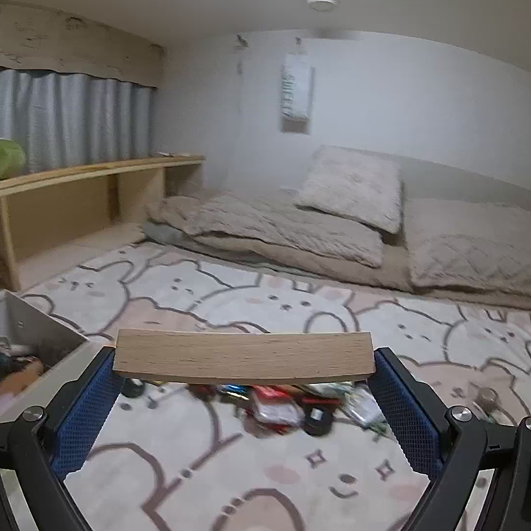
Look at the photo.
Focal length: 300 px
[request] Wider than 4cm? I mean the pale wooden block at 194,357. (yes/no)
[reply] no
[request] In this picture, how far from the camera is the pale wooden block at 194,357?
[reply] about 10.2cm
